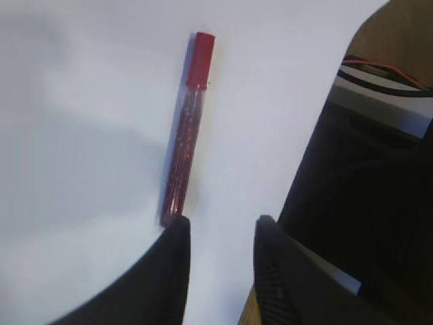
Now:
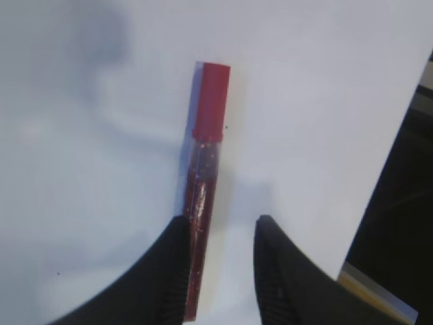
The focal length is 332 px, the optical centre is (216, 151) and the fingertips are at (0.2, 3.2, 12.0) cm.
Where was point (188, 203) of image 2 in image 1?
[179, 134]
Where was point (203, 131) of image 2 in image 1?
[194, 80]
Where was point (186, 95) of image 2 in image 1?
[182, 55]
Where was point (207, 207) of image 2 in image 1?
[192, 138]
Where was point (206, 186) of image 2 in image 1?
[193, 123]
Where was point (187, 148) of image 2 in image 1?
[180, 94]
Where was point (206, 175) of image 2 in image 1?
[194, 114]
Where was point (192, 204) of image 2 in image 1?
[182, 134]
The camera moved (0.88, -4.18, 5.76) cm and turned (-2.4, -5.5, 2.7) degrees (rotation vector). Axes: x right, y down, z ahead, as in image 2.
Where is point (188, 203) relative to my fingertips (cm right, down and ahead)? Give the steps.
In image 1: (179, 134)
Lens distortion: small
With the camera's turn undone = (179, 134) rotated by (2.4, 5.5, -2.7) degrees = (210, 121)
Disparity in y = 121 - 203 = -82 px
Pixels from centre = 121 - 151 = -30 px
Depth = (focal length * move down - pixels from centre * move ahead) / disparity = (332 * (-4.18) - (-30) * 5.76) / (-82) = (-1387.76 - (-172.8)) / (-82) = -1214.96 / (-82) = 14.8 cm
Right of the camera = (x - centre x) * depth / focal length = (188 - 216) * 14.8 / 332 = -1.2 cm
Down from the camera = (y - centre y) * depth / focal length = (203 - 151) * 14.8 / 332 = 2.3 cm
Offset = (right, down, depth) - fingertips = (-1.2, 2.3, 14.8) - (0.2, 3.2, 12.0) = (-1.4, -0.9, 2.8) cm
Is that point where the fingertips would close? no
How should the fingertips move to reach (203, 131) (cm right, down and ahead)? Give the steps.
In image 1: (194, 80)
Lens distortion: small
With the camera's turn undone = (194, 80) rotated by (2.4, 5.5, -2.7) degrees = (222, 66)
Disparity in y = 66 - 131 = -65 px
Pixels from centre = 66 - 151 = -85 px
Depth = (focal length * move down - pixels from centre * move ahead) / disparity = (332 * (-4.18) - (-85) * 5.76) / (-65) = (-1387.76 - (-489.6)) / (-65) = -898.16 / (-65) = 13.8 cm
Right of the camera = (x - centre x) * depth / focal length = (203 - 216) * 13.8 / 332 = -0.5 cm
Down from the camera = (y - centre y) * depth / focal length = (131 - 151) * 13.8 / 332 = -0.8 cm
Offset = (right, down, depth) - fingertips = (-0.5, -0.8, 13.8) - (0.2, 3.2, 12.0) = (-0.7, -4.0, 1.8) cm
Is that point where the fingertips would close? no
